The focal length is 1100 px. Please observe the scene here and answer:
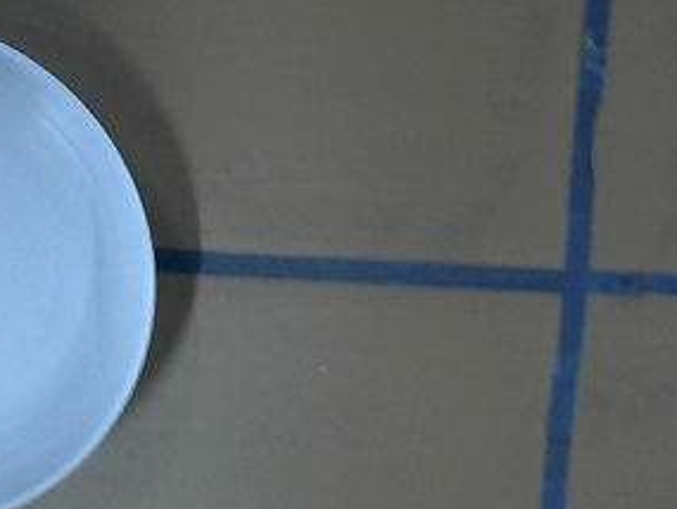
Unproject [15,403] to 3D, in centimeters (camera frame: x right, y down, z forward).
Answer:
(-12.8, 5.9, 43.6)

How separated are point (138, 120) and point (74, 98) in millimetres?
26

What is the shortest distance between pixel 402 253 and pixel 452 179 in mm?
34

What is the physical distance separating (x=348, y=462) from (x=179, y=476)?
0.221 feet

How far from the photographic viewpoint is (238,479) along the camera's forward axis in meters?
0.441

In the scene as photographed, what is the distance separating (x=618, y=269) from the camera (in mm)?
426

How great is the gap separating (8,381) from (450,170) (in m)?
0.192

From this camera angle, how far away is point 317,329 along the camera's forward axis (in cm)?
43.1

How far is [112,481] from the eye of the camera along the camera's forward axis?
0.443m

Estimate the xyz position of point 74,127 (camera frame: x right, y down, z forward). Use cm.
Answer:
(-9.9, -4.8, 41.3)

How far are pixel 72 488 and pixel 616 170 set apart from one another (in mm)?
247

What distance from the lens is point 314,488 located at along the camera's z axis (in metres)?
0.441

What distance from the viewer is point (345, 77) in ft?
1.362

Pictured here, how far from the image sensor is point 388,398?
0.435 m

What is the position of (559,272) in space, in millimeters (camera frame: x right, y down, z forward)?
(85, 7, 426)

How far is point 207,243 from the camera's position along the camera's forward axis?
0.426 metres

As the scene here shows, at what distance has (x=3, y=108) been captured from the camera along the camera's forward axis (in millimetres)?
416

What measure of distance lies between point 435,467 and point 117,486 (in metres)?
0.127
